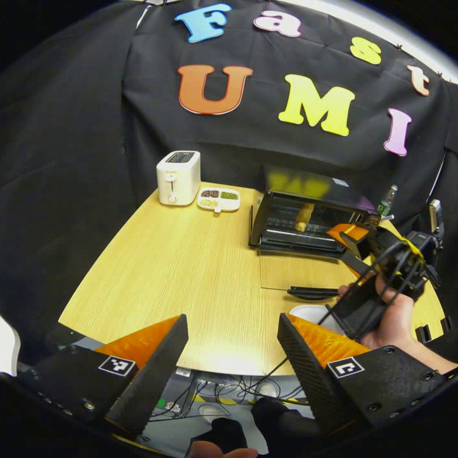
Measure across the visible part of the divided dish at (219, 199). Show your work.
Actual size ~ 15.4 cm
Edges: (197, 199), (240, 202)
Size in the image = sqrt((240 - 197)**2 + (202 - 199)**2) = 43 px
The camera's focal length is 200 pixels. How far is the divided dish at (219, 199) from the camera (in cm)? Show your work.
Depth = focal length * actual size / size in the image = 200 * 15.4 / 43 = 71.6 cm
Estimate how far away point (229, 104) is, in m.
0.71
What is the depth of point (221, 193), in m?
0.76
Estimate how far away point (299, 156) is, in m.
0.85
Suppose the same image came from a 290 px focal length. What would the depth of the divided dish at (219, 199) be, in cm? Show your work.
Depth = focal length * actual size / size in the image = 290 * 15.4 / 43 = 103.9 cm
